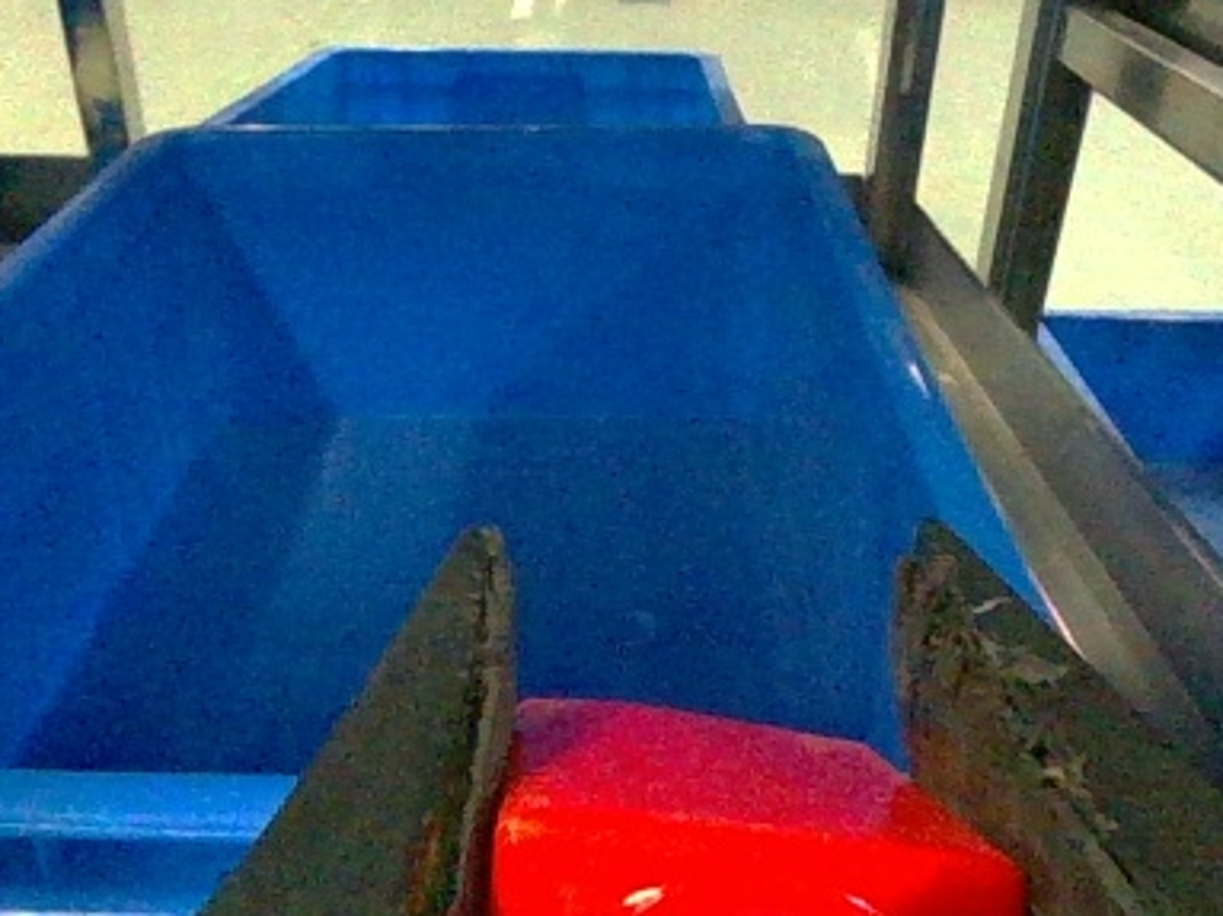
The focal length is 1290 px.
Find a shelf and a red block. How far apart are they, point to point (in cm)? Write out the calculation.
Shelf: at (1029, 186), depth ≈ 101.3 cm
Red block: at (752, 904), depth ≈ 6.9 cm
Difference in the image plane ≈ 35.9 cm
Depth difference = 101.3 - 6.9 = 94.4 cm
Straight-line distance = √(difference in the image plane² + depth difference²) = √(35.9² + 94.4²) = 101.0 cm
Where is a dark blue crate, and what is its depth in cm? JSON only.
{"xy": [349, 429], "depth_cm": 68.5}
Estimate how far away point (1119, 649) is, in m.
0.588
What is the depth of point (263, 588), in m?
0.563
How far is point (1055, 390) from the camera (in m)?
0.781
